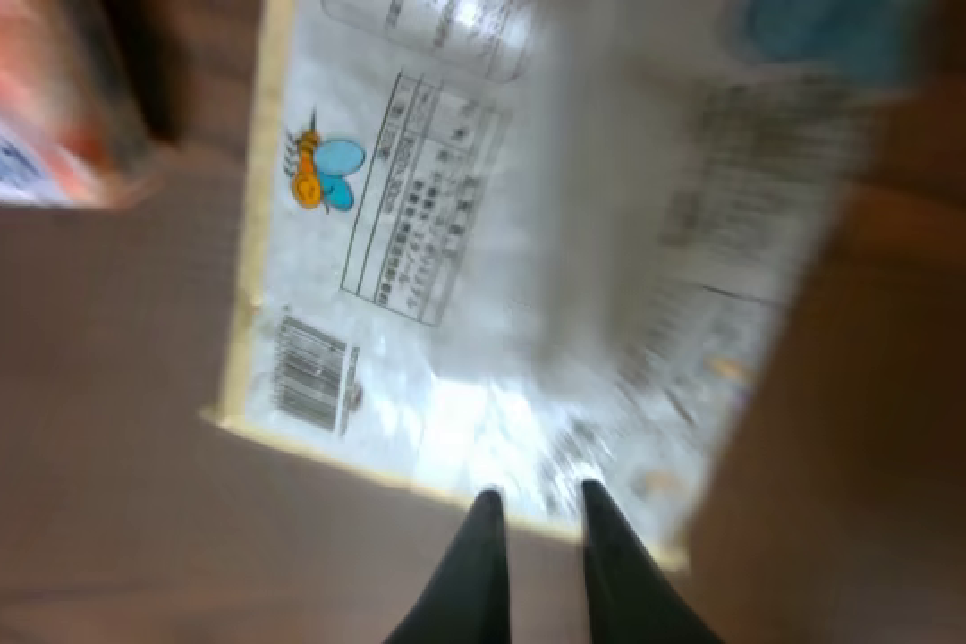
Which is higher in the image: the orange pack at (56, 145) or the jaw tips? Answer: The orange pack at (56, 145)
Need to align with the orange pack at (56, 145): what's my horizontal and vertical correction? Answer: 0.087 m to the left, 0.056 m up
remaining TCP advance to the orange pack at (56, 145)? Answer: About 0.037 m
